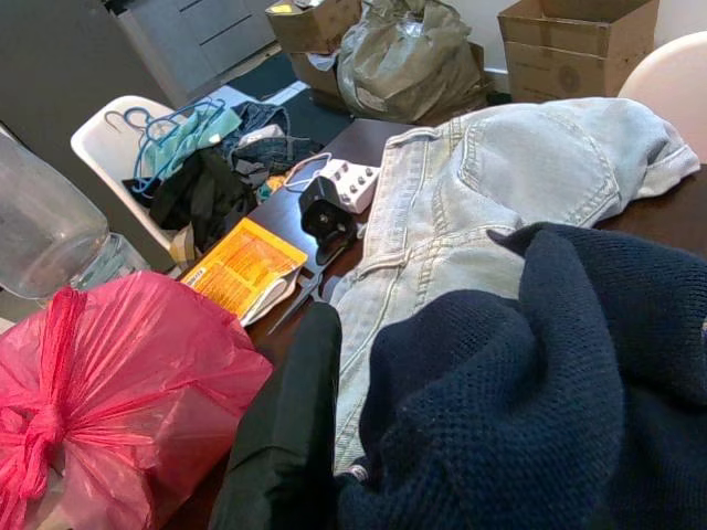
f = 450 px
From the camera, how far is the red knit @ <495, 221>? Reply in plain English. There isn't a red knit in this view.
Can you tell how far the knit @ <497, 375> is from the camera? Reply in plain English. 6.4 centimetres.
